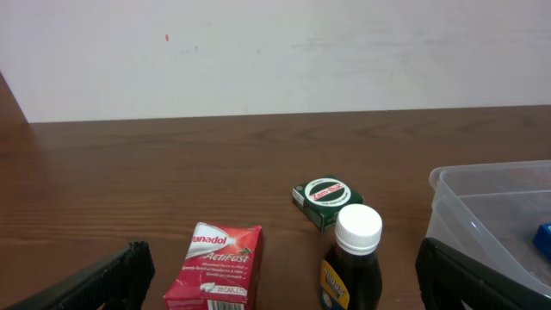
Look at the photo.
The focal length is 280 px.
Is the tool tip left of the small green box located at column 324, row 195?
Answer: yes
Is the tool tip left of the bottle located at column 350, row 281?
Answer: yes
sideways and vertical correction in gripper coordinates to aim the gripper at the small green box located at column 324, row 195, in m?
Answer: 0.057 m to the right, 0.122 m down
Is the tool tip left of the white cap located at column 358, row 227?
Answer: yes
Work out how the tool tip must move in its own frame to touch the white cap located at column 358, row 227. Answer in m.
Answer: 0.053 m to the right, 0.050 m down, 0.072 m forward
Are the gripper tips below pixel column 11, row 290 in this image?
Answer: no
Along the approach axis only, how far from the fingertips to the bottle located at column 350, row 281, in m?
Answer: around 0.068 m
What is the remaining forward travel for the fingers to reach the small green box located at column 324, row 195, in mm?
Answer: around 217 mm
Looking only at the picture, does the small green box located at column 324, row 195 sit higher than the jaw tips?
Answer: yes
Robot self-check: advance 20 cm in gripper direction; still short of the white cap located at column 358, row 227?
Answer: no
